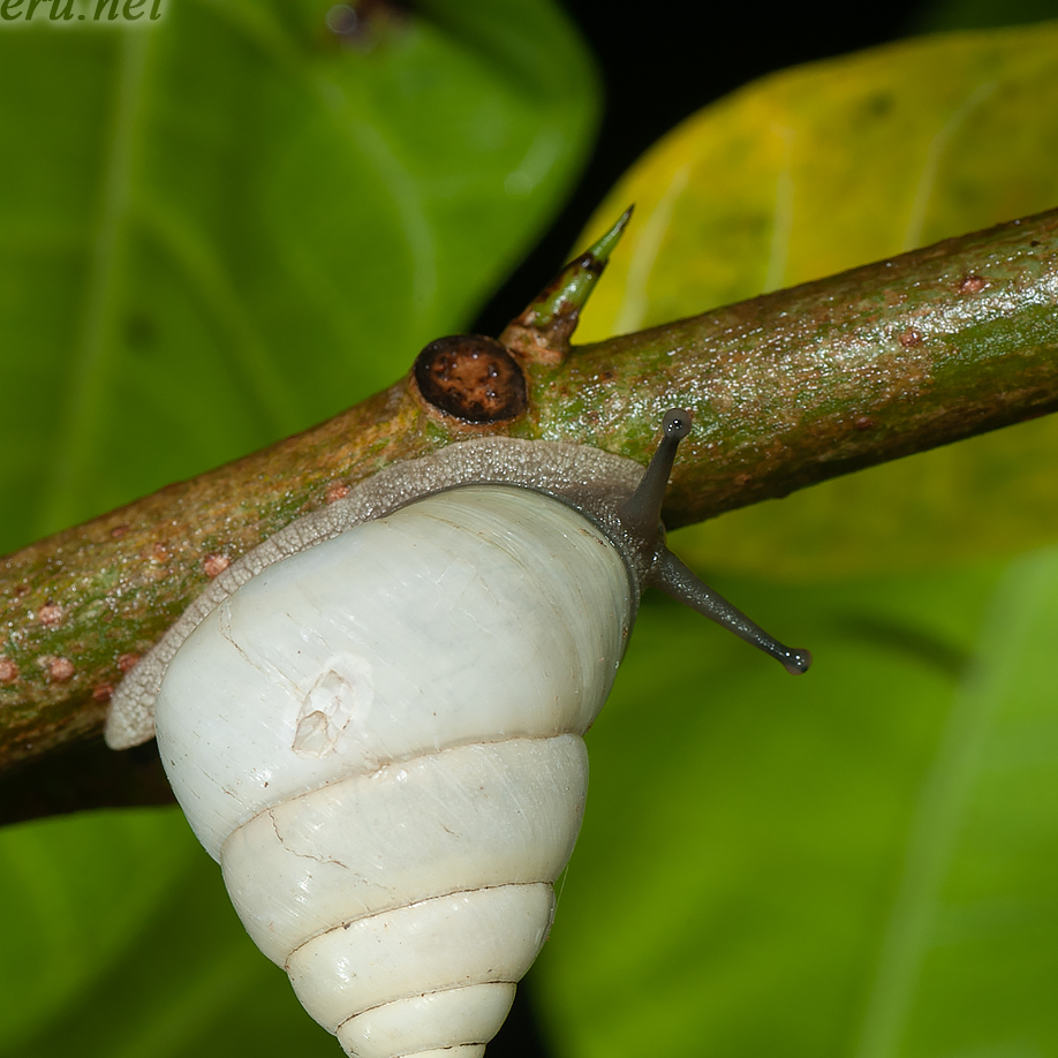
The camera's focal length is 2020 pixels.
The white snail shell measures 19 mm across.
